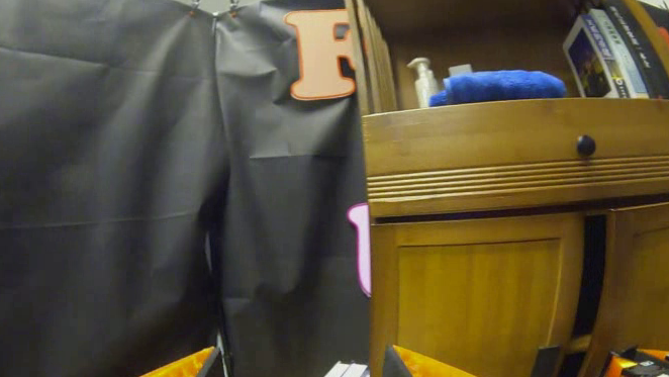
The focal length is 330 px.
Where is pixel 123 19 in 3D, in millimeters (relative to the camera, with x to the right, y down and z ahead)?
(-533, -517, 605)

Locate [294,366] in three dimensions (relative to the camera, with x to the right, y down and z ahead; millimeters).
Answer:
(-95, 530, 727)

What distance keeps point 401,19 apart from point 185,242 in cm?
80.3

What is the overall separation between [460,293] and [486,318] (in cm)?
5.5

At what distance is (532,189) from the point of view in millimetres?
323

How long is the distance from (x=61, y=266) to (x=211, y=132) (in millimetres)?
499

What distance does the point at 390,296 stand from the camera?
1.268 feet

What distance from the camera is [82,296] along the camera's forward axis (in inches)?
15.49

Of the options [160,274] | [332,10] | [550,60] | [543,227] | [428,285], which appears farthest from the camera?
[332,10]

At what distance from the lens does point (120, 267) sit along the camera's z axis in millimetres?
471

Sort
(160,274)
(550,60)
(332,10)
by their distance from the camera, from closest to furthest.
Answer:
(160,274)
(550,60)
(332,10)

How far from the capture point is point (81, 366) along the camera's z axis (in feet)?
1.112

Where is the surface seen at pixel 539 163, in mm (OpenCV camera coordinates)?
(239, -36, 323)

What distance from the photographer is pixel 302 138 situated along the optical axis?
2.575 feet

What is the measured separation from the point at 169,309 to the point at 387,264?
0.452m

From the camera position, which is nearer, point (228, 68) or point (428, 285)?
point (428, 285)

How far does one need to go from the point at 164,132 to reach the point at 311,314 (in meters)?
0.613

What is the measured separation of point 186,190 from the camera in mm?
643

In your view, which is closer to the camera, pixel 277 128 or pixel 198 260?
pixel 198 260

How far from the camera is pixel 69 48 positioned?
0.465 metres

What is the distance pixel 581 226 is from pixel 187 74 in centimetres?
92.5

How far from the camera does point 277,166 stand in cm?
77.5

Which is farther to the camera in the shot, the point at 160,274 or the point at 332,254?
the point at 332,254
